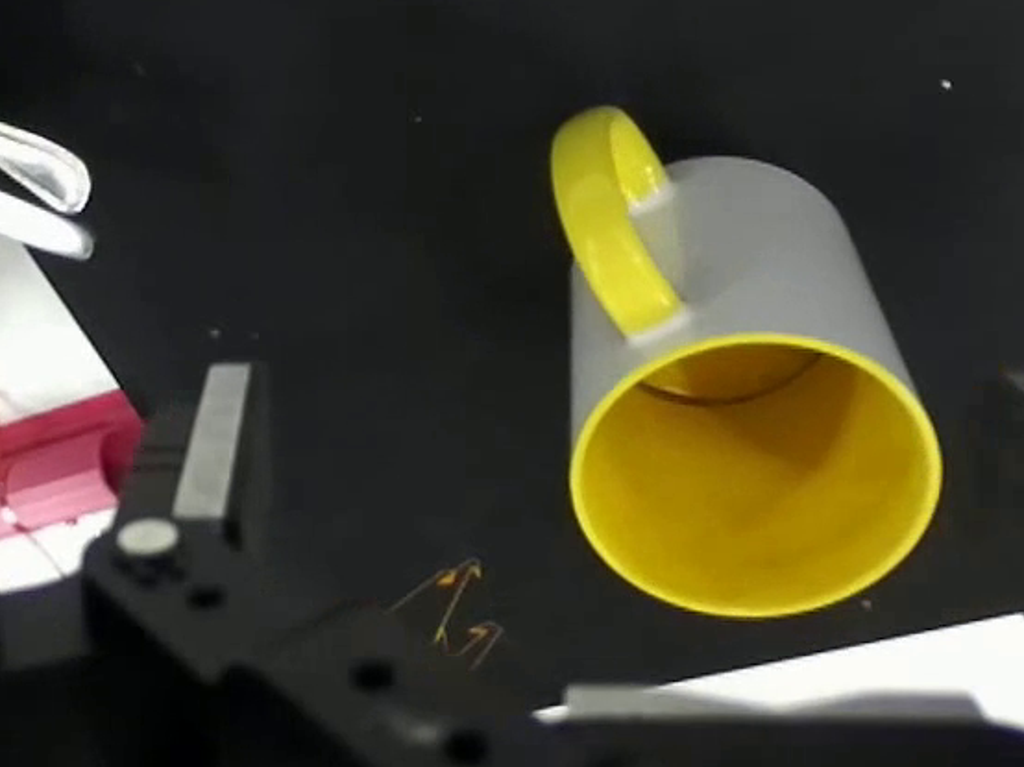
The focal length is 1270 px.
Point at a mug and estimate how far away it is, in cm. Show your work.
Position in the image: (758, 462)
Opposite edges: (737, 159), (763, 617)
Size in the image = sqrt((763 - 737)^2 + (617 - 159)^2) = 459 px
Physical size: about 11.9 cm
Depth = focal length * physical size / size in the image = 1270 * 11.9 / 459 = 32.9 cm
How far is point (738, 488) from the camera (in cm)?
34.3
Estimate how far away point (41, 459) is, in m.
0.446
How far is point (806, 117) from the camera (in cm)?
34.7
